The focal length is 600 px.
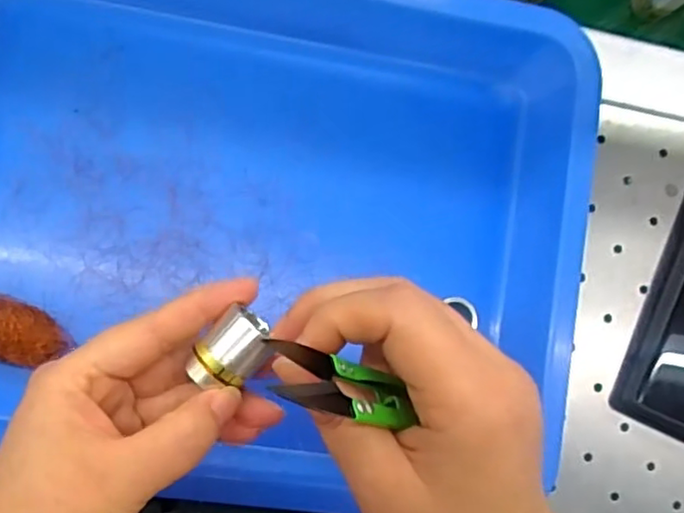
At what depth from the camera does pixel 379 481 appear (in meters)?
0.19

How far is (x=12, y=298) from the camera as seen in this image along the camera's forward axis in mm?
266

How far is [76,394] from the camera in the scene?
7.38 inches

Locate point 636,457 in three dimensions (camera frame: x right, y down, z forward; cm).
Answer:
(16.1, 11.7, 36.9)

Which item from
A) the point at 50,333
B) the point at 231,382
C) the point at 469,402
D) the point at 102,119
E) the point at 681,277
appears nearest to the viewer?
the point at 469,402

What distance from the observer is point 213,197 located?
1.015ft

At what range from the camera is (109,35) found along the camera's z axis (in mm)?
302

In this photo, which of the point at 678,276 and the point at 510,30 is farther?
the point at 678,276

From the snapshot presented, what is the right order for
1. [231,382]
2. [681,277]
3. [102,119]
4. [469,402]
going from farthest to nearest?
[681,277] → [102,119] → [231,382] → [469,402]

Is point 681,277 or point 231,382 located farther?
point 681,277

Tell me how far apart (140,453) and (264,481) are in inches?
4.03

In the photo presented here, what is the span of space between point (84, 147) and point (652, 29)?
0.36m

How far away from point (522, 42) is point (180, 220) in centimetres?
19.4

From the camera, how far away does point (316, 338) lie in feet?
0.61

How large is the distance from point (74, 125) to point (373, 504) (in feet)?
0.75

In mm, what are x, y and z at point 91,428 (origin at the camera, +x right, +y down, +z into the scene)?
(-85, 58, 186)

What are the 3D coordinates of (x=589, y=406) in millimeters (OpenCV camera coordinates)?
(133, 87, 364)

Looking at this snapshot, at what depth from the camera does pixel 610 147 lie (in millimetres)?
393

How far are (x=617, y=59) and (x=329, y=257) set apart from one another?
21.3 centimetres

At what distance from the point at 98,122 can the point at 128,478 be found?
0.19 meters

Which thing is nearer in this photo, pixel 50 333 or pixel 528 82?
pixel 50 333

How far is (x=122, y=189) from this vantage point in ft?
0.97

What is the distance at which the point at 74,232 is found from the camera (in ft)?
0.93
